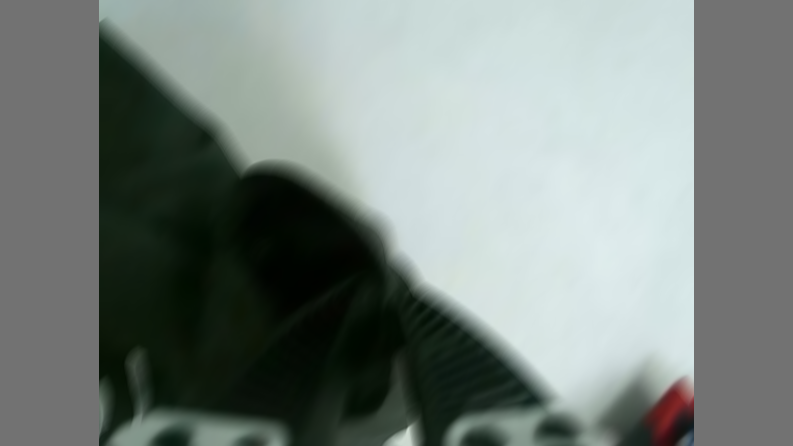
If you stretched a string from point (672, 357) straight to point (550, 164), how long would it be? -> 5.1 in
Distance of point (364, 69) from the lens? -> 9.4 in
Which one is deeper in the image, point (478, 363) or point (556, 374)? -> point (556, 374)
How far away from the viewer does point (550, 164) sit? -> 10.0 in
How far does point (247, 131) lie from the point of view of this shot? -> 9.1 in
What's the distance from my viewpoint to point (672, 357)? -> 10.4 in
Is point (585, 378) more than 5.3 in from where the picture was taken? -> yes
